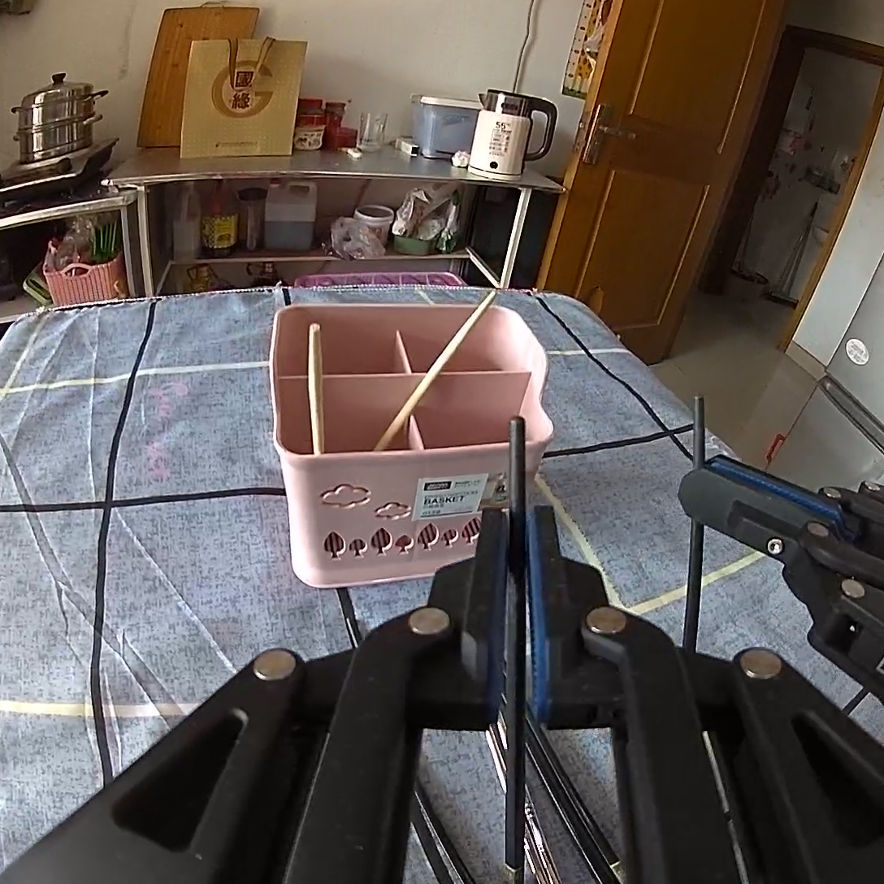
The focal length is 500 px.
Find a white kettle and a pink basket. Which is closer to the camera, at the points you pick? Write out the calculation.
White kettle: pixel (508, 136), depth ≈ 115.6 cm
Pink basket: pixel (406, 485), depth ≈ 24.8 cm
Compare the depths: 24.8 < 115.6
Closer: pink basket
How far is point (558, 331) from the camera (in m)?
0.612
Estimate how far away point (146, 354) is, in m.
0.389
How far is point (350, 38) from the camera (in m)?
1.169
